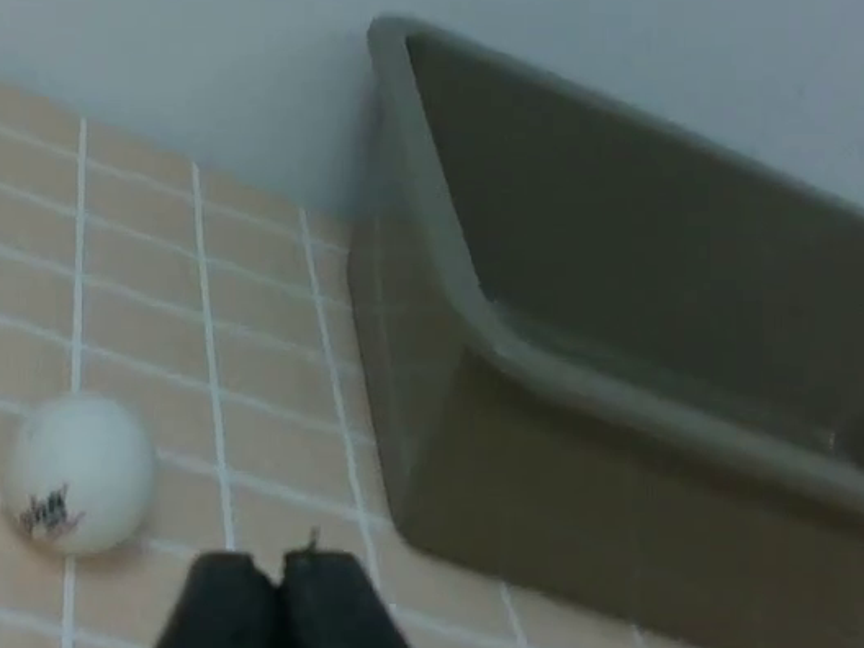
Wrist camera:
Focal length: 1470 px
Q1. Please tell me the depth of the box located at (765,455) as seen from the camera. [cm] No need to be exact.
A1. 40 cm.

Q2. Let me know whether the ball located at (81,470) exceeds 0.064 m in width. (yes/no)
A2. No.

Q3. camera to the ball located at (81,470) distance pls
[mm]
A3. 368 mm.

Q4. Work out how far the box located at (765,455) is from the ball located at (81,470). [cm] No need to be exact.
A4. 18 cm.

